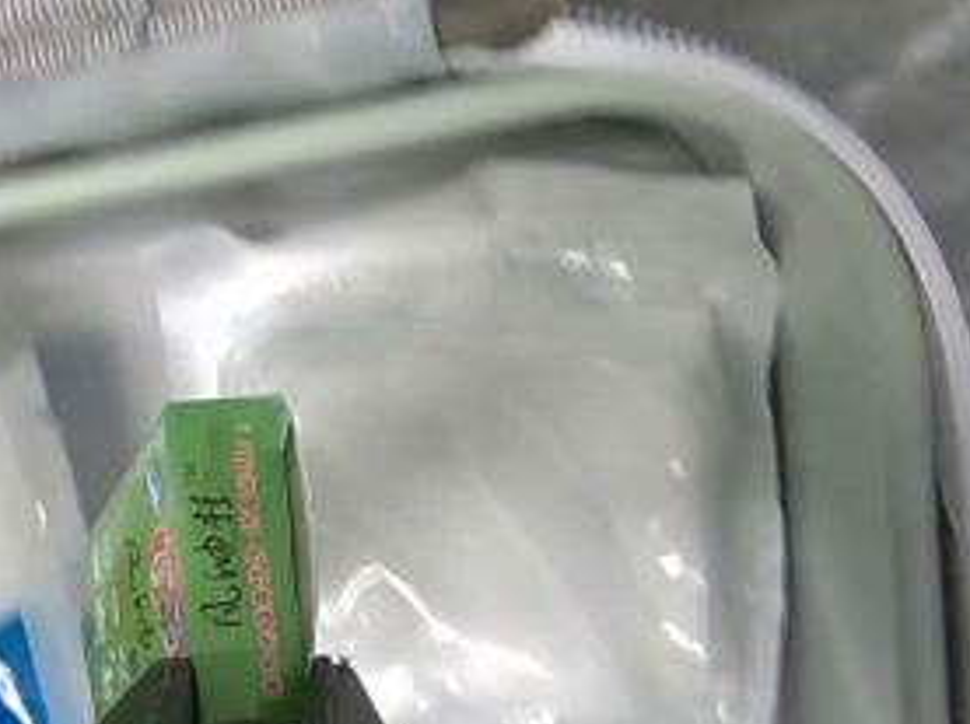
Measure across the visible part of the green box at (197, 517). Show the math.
Actual size ≈ 3.3 cm
Endpoints: (197, 403), (197, 694)
Size in the image = 694 - 403 = 291 px
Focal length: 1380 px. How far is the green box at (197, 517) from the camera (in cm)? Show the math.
Depth = focal length · actual size / size in the image = 1380 · 3.3 / 291 = 15.6 cm
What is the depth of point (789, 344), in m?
0.198
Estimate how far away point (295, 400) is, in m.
0.213
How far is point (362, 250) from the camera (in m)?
0.215
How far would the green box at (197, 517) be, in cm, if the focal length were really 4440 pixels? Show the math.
Depth = focal length · actual size / size in the image = 4440 · 3.3 / 291 = 50.4 cm
